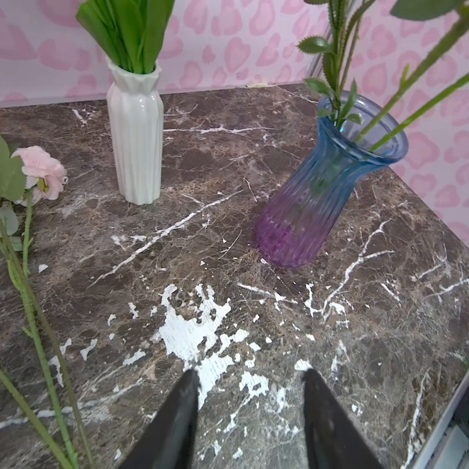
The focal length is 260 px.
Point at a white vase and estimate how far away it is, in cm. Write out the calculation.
Location: (135, 104)
Opposite edges: (111, 131), (162, 130)
Apparent span = √((162 - 111)² + (131 - 130)²) = 51 px
Physical span ≈ 5.7 cm
Distance = focal length × physical span / apparent span = 260 × 5.7 / 51 = 29.1 cm
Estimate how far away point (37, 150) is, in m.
0.34
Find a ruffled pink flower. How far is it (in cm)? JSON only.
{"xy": [41, 167], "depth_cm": 33.9}
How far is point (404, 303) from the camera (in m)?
0.45
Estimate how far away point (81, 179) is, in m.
0.39
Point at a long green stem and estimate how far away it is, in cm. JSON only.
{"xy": [13, 259], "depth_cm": 29.1}
